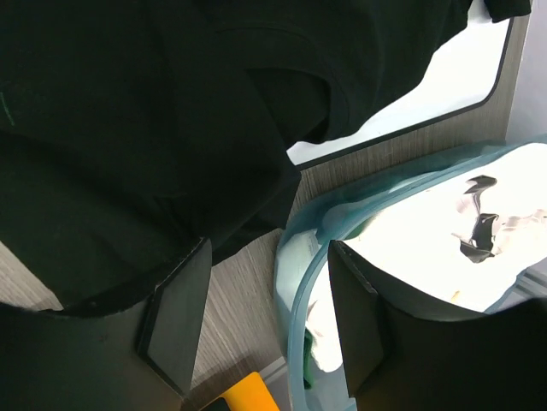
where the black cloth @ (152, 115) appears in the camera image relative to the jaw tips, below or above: Above.
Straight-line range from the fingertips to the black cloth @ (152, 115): 0.095 m.
